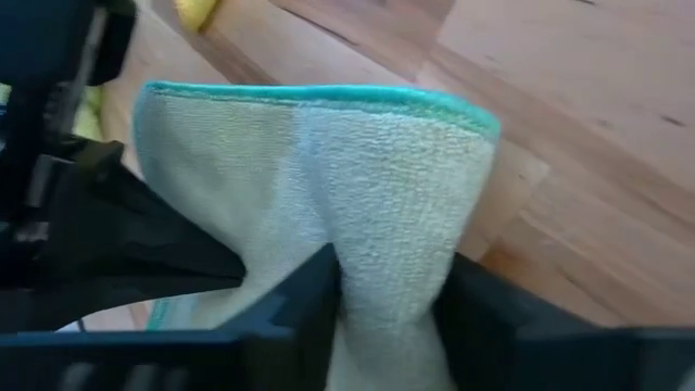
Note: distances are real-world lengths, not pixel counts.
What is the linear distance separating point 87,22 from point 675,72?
14.2cm

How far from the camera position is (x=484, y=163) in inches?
3.26

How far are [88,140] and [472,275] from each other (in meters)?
0.126

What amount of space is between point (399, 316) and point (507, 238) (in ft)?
0.108

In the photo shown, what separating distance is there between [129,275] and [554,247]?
13.1cm

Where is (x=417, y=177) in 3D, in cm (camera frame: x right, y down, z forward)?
(1.5, -0.4, 8.2)

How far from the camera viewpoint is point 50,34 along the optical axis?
0.299 feet

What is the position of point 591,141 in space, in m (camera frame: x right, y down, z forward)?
(0.051, -0.012, 0.075)

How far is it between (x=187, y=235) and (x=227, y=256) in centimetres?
1.6

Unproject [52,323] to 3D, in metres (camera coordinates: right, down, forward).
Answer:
(-0.098, 0.041, 0.113)

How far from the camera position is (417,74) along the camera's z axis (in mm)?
99

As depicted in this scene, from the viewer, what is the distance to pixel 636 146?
0.230ft

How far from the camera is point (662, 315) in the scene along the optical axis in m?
0.066

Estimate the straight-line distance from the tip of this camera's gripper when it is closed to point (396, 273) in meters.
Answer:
0.024

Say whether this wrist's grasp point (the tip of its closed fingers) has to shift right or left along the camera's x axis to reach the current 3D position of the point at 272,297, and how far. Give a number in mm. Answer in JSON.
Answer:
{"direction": "left", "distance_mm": 27}

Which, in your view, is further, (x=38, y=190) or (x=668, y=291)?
(x=38, y=190)

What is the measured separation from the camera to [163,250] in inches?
4.87

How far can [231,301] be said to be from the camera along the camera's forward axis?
0.144m

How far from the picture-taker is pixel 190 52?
173mm

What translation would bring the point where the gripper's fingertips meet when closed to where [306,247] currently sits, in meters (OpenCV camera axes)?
(-0.025, -0.002, 0.002)

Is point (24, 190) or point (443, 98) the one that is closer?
point (443, 98)

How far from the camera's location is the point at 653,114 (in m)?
0.068

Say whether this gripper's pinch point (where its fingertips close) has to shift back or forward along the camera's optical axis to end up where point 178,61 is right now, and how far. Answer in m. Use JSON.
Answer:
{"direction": "forward", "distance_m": 0.072}

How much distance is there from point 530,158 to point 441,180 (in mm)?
22

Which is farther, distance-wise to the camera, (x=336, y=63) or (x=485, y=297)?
(x=336, y=63)
